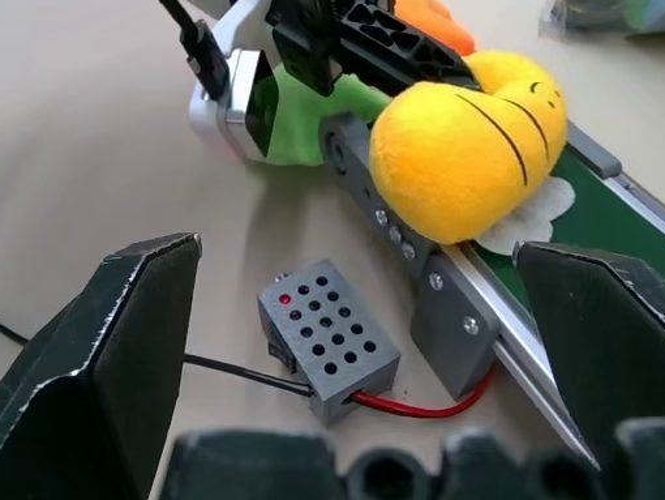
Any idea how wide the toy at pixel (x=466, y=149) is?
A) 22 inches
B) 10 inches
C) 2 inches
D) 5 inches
C
